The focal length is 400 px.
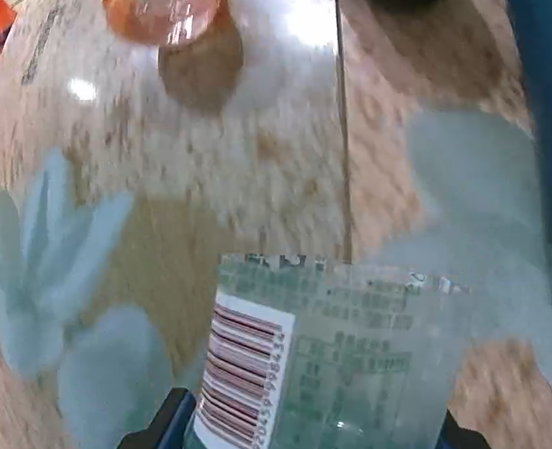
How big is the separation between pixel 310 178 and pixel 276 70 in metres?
0.066

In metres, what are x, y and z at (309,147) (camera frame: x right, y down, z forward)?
(0.015, -0.037, 0.187)

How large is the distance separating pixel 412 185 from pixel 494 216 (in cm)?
3.9

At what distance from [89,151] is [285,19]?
0.456 feet

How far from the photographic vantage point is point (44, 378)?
0.204 metres

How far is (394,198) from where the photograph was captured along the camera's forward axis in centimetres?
17.0

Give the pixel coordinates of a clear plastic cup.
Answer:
(314, 408)

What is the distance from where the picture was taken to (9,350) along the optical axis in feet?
0.714

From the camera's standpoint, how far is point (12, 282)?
22.8 centimetres

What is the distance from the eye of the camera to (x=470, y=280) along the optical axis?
15.3 cm

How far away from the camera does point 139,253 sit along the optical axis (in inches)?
7.87

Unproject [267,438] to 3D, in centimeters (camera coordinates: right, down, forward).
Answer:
(-0.2, 3.7, 6.3)

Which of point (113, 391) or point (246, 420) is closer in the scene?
point (246, 420)

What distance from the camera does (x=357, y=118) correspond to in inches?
7.22

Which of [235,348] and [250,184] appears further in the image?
[250,184]

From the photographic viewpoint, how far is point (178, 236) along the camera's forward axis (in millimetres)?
195

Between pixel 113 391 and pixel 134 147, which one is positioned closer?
pixel 113 391

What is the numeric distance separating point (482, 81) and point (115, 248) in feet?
0.682
